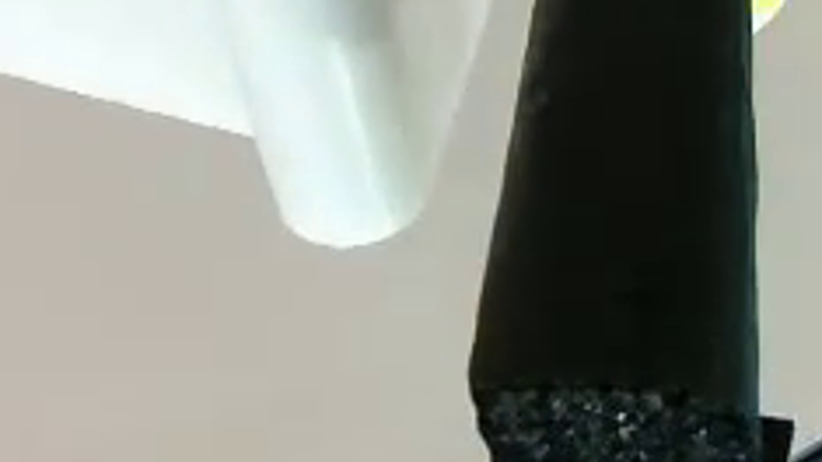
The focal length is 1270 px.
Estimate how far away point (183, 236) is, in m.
0.306
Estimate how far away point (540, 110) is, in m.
0.098
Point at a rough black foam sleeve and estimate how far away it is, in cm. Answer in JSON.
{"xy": [613, 351], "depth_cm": 8.3}
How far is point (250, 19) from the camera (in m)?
0.175
